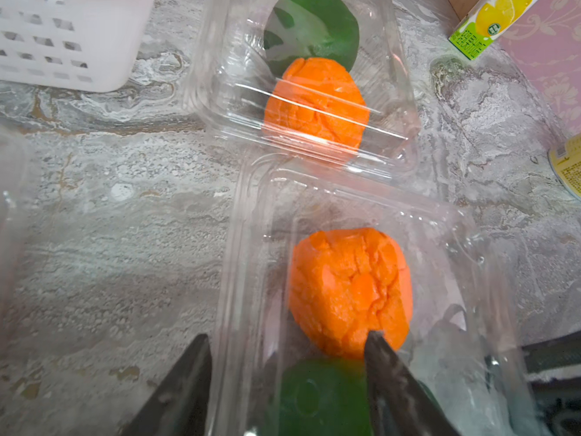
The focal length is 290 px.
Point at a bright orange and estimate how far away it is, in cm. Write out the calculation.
Pixel: (349, 270)
Edge pixels: (289, 298), (411, 289)
Apparent size = √((411 - 289)² + (298 - 289)²) = 122 px
Physical size ≈ 5.9 cm
Depth = focal length × physical size / apparent size = 290 × 5.9 / 122 = 14.0 cm
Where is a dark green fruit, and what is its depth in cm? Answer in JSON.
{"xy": [311, 25], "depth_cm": 21.0}
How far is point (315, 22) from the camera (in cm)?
21.1
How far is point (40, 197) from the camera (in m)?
0.146
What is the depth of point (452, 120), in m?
0.319
